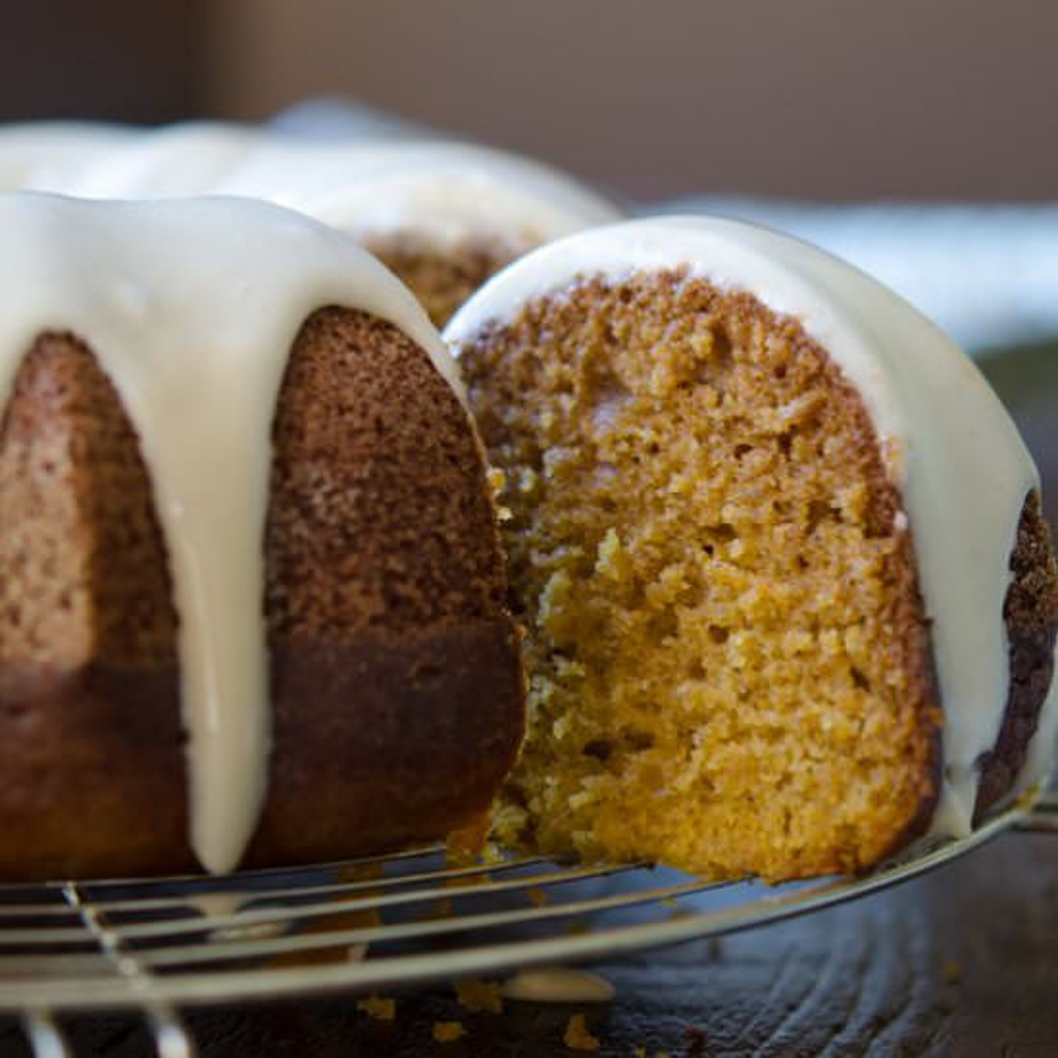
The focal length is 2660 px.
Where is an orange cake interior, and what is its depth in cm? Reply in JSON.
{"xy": [701, 589], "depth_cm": 36.1}
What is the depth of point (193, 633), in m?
0.320
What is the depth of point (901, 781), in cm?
34.5
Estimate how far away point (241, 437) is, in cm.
32.3
